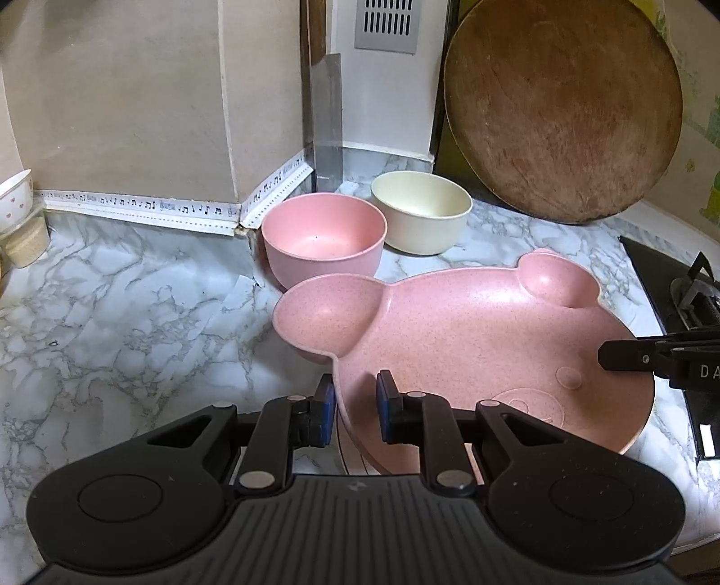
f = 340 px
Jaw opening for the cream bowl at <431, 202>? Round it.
0.10m
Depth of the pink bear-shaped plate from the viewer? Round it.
0.20m
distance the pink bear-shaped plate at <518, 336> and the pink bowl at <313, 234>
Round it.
0.23m
